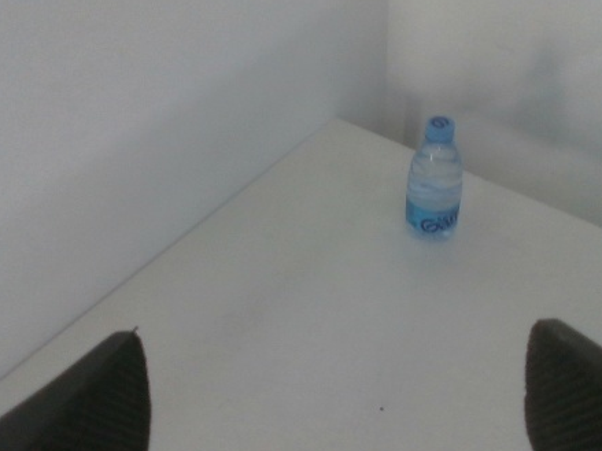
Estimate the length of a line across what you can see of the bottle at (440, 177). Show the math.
True size: about 5.9 cm
Edges: (409, 175), (461, 179)
Apparent size = sqrt((461 - 409)^2 + (179 - 175)^2) = 52 px
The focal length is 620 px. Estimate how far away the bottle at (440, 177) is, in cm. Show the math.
Distance from the camera = focal length * true size / apparent size = 620 * 5.9 / 52 = 70.3 cm
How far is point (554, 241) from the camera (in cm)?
75.6
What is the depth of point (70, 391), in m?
0.091
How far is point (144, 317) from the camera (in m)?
0.721
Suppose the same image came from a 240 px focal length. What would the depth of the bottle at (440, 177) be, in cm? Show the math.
Distance from the camera = focal length * true size / apparent size = 240 * 5.9 / 52 = 27.2 cm
